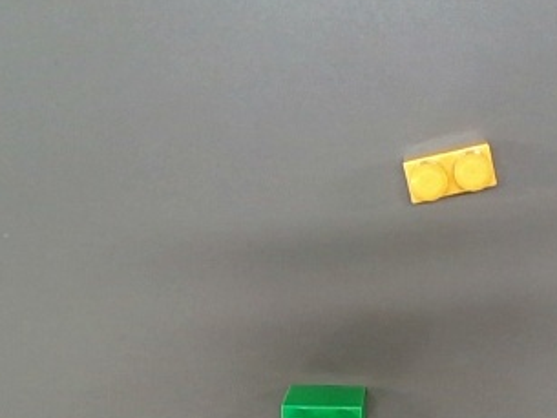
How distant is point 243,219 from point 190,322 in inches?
3.76

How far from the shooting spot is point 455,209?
0.529m

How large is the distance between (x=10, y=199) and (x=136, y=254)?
4.19 inches

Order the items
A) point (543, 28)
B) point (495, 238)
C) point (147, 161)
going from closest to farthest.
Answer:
point (543, 28)
point (495, 238)
point (147, 161)

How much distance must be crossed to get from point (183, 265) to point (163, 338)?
64 millimetres

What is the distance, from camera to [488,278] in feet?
1.753

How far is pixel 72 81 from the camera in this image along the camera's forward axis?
561 mm

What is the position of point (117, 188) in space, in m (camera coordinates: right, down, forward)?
(-0.122, -0.015, 0.571)

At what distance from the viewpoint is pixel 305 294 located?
1.843 feet

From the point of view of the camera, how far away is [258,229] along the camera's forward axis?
1.831 ft

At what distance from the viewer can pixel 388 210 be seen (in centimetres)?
53.8

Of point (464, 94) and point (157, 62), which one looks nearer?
point (464, 94)

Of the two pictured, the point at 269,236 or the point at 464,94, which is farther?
the point at 269,236

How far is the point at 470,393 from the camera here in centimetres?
55.4

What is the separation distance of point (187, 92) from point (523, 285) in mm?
297

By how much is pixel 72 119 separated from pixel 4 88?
0.183 ft

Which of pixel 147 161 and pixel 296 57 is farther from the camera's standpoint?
pixel 147 161

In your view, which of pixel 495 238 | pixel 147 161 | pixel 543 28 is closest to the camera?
pixel 543 28

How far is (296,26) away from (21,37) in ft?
0.682

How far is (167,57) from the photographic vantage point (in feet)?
1.789

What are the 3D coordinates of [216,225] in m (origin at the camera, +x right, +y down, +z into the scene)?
(-0.046, 0.013, 0.563)

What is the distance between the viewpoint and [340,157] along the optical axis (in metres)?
0.537

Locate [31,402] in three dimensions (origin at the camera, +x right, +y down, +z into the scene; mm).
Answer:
(-201, 160, 619)
